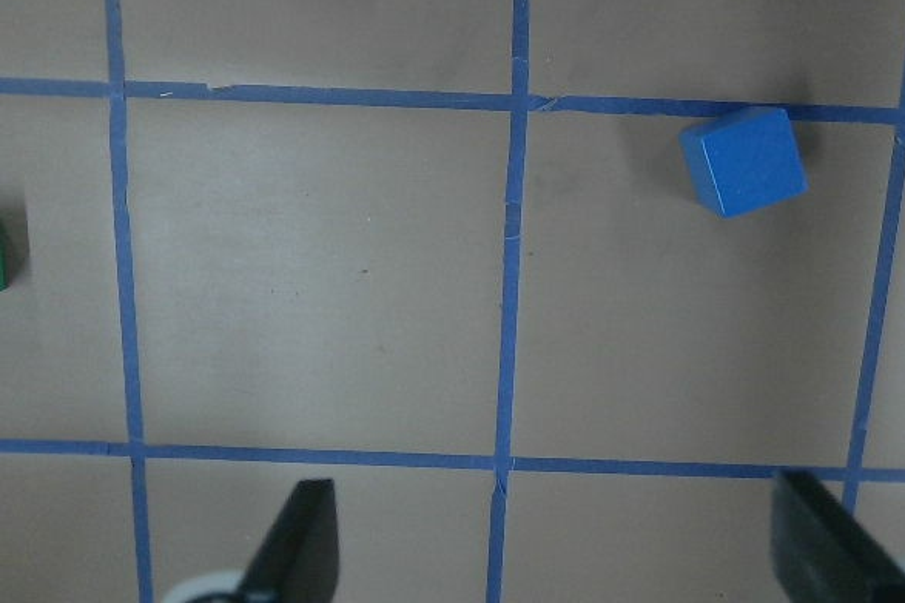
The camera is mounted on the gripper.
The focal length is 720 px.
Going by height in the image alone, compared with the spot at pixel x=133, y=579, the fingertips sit higher.
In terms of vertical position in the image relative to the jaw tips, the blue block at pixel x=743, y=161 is further up.
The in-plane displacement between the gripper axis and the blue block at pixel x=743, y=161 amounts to 12 centimetres to the right and 7 centimetres up.
